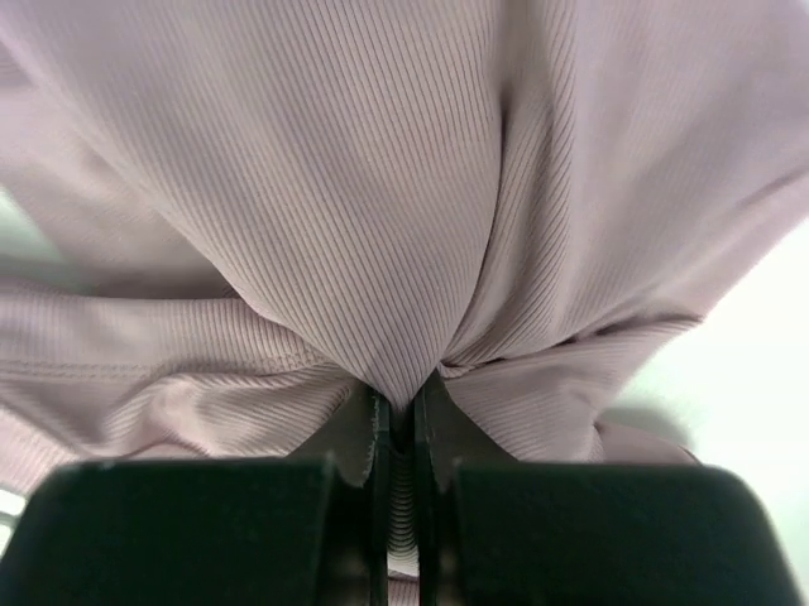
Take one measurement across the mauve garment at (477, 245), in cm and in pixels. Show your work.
True size: about 21.9 cm
Opposite edges: (56, 245), (771, 245)
Apparent size = 771 - 56 = 715 px
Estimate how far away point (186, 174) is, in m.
0.110
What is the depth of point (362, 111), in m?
0.111
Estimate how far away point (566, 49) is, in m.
0.106
